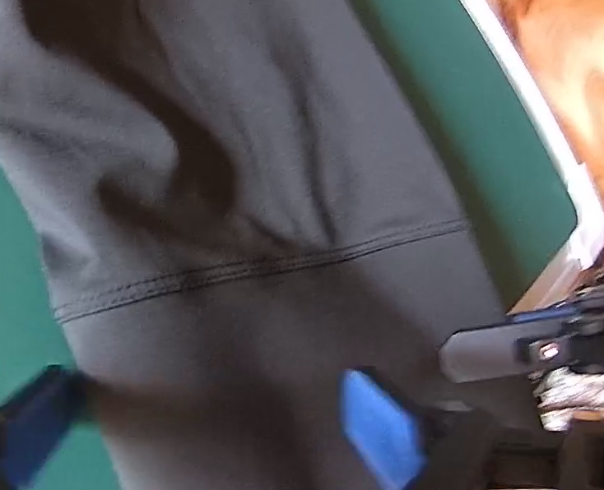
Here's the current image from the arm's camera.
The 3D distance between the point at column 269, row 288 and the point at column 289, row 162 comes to 43 millimeters.
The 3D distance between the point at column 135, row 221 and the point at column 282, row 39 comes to 90 millimeters.
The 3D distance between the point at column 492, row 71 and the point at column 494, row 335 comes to 166 millimeters.
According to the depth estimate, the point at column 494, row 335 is 188 millimeters from the camera.
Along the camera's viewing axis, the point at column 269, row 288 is 172 millimeters out.
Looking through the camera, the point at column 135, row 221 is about 155 millimeters away.
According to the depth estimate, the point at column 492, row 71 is 299 millimeters from the camera.
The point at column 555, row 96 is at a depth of 358 millimeters.
